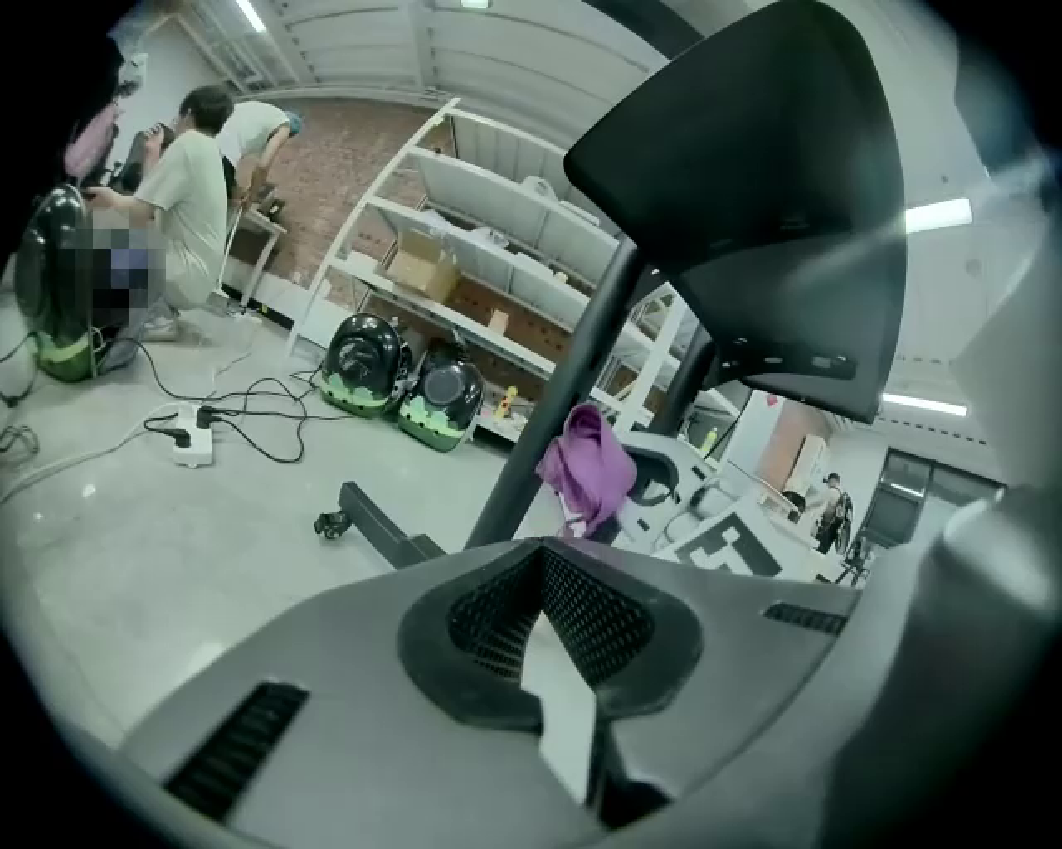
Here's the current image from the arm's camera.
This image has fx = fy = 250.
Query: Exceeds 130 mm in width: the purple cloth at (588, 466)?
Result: No
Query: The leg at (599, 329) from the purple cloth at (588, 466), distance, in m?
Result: 0.147
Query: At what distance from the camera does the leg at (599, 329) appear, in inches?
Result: 10.1
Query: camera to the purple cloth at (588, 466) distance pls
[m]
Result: 0.213
